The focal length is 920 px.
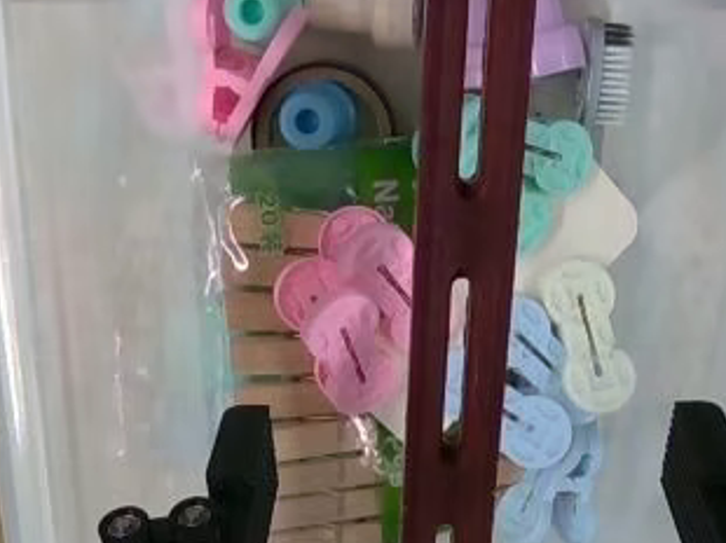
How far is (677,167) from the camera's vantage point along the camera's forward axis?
0.326 metres

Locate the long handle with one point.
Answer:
(476,127)

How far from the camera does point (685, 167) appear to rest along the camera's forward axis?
1.071ft

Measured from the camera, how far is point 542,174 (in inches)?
11.83

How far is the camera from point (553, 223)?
0.312m

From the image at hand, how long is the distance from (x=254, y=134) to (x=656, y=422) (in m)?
0.183

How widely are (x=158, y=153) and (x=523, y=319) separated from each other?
0.132 metres

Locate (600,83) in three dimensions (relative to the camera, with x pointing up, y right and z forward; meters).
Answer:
(0.063, 0.080, 0.309)

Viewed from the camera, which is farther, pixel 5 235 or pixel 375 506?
pixel 375 506

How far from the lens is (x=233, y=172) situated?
1.011 ft

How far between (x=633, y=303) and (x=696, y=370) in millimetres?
39

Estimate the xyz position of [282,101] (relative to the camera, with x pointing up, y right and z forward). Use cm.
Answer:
(5.5, -2.6, 30.8)

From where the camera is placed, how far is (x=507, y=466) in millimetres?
316

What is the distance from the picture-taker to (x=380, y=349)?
301mm

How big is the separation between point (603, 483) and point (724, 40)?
0.165 meters

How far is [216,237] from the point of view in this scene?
12.29 inches

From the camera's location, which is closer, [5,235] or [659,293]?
[5,235]
